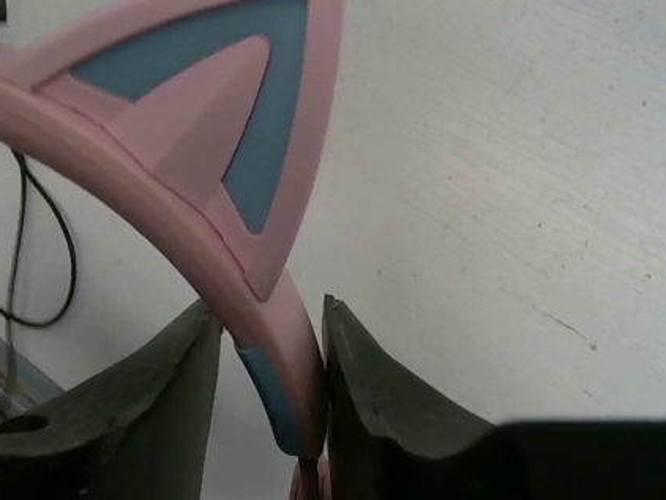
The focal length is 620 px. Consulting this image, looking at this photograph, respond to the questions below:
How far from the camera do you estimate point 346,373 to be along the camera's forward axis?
9.8 centimetres

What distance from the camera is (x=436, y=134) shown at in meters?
0.265

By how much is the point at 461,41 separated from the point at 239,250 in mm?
199

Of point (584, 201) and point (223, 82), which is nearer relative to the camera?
point (223, 82)

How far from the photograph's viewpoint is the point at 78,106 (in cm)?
9.1

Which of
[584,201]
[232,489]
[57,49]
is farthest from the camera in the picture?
[232,489]

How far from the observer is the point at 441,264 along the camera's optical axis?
0.264 m

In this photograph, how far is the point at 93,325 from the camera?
0.971 feet

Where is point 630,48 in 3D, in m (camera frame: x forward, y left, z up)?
(0.250, -0.118, 0.080)

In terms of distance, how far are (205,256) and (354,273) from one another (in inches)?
6.96

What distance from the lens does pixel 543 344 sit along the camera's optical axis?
0.255 m

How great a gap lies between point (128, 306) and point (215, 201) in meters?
0.215

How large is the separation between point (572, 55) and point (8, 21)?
275 millimetres

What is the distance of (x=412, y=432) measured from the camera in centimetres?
7.4

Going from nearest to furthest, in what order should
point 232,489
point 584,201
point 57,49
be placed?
point 57,49 → point 584,201 → point 232,489

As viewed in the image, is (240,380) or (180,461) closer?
(180,461)

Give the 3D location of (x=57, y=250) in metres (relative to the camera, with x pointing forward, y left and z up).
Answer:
(0.301, 0.138, 0.000)

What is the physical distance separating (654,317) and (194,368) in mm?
206

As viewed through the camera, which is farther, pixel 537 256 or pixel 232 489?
pixel 232 489

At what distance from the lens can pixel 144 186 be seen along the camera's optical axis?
0.306ft

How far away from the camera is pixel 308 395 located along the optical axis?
11.1 centimetres

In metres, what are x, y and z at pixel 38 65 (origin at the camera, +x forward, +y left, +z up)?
(0.089, 0.044, 0.028)

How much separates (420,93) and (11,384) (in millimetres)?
246
